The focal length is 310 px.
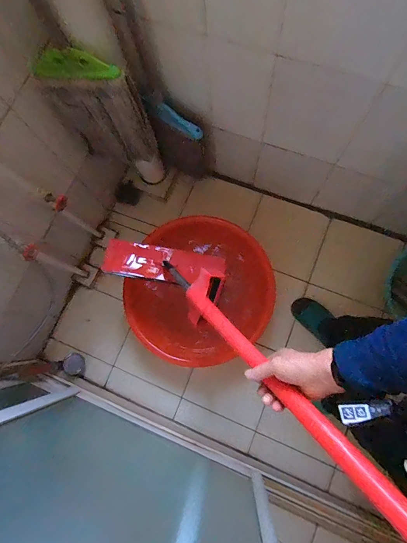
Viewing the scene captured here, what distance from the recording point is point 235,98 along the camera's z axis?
88.4 cm

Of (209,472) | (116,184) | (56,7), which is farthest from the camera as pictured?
(116,184)

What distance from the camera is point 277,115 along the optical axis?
0.896 m

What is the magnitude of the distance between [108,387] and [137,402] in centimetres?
11.6

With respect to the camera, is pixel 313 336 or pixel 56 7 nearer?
pixel 56 7

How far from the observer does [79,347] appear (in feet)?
3.782

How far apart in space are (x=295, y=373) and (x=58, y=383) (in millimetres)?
969

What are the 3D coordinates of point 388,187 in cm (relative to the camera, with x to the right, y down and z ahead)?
(59.7, -27.2, 100.6)

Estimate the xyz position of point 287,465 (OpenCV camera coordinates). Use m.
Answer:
(0.282, 0.650, 1.041)

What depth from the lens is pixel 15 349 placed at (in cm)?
102.8

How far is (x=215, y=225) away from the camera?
1.093 metres

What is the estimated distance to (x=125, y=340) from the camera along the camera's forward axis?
3.899ft

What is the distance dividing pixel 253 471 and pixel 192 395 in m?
0.307

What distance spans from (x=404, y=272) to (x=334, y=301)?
9.94 inches

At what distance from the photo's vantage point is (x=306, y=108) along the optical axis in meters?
0.830

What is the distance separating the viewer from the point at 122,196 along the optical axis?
127.5 centimetres

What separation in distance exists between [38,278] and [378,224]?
49.66 inches

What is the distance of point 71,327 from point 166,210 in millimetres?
605

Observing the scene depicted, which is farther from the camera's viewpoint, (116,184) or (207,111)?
(116,184)

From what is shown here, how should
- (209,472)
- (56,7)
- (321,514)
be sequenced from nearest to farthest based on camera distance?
(56,7)
(209,472)
(321,514)

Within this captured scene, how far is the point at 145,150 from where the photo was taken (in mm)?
973

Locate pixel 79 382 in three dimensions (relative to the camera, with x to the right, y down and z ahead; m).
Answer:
(-0.445, 0.398, 1.121)
